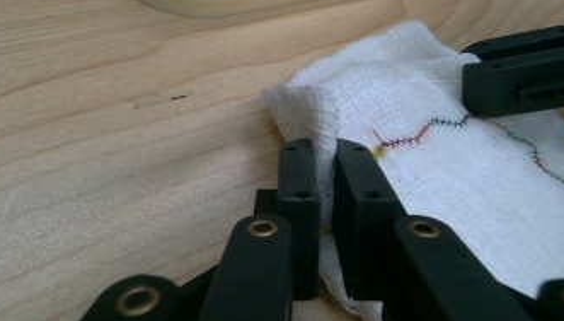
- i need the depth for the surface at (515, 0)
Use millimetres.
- Depth: 237 millimetres.
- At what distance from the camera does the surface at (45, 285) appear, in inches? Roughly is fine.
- That's 3 inches.
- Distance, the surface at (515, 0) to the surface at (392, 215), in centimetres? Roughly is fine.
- Close to 24 centimetres.
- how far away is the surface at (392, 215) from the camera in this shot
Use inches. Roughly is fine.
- It's 3 inches away.
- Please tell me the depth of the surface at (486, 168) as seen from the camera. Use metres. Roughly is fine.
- About 0.13 metres.
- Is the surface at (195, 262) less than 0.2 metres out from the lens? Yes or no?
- yes
